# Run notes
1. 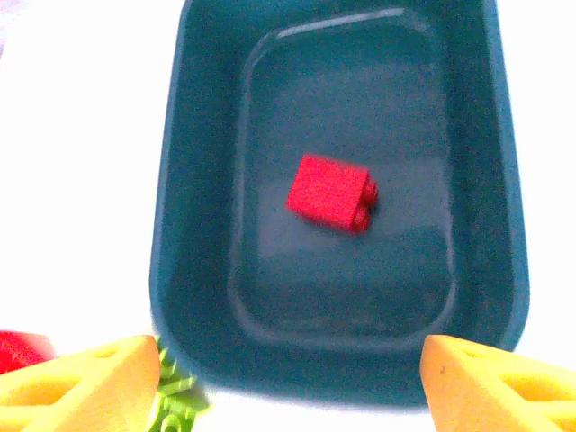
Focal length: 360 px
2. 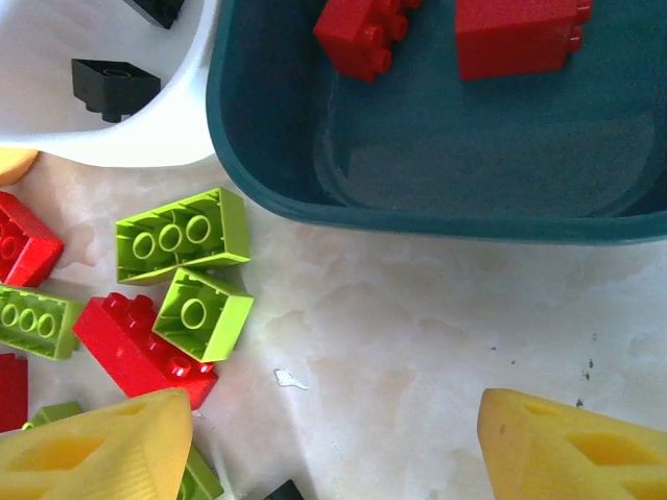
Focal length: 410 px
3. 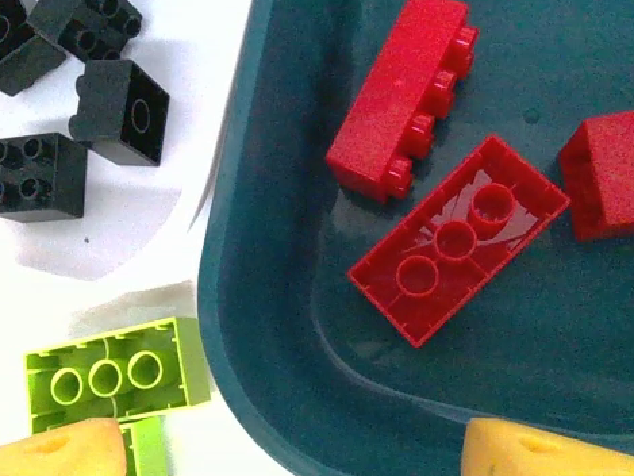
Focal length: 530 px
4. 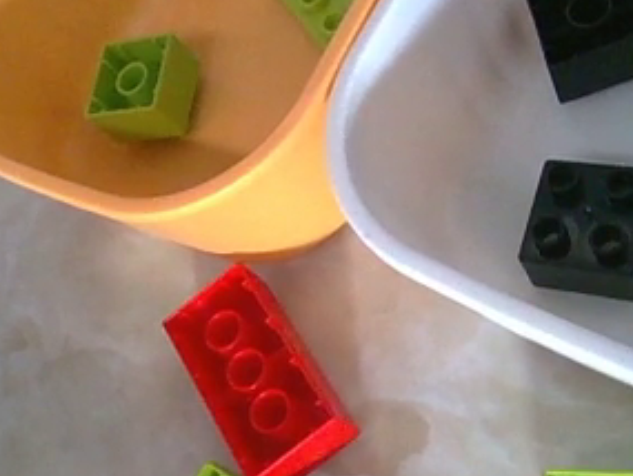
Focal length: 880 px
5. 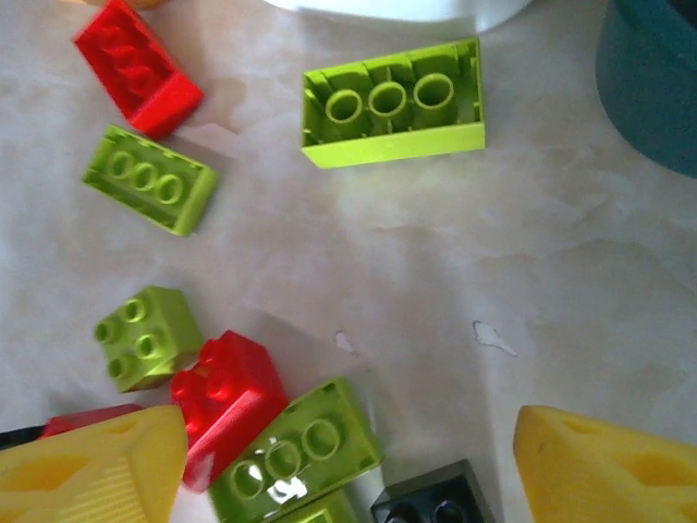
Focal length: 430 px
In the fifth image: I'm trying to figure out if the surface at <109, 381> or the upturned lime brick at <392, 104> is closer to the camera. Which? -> Looks like the upturned lime brick at <392, 104>.
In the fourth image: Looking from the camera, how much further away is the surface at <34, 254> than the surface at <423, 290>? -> About 7.8cm.
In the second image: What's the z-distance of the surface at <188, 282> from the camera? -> Looks like 18.6cm.
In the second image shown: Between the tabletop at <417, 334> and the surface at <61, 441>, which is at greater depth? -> I think the tabletop at <417, 334>.
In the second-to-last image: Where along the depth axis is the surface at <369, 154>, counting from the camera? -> Around 23.0cm.
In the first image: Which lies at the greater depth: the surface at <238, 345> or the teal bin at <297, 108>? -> Probably the teal bin at <297, 108>.
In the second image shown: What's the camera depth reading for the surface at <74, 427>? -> Estimated at 7.1cm.
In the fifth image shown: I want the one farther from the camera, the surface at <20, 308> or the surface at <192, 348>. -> The surface at <20, 308>, by depth.
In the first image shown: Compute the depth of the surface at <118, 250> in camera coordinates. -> Around 26.9cm.
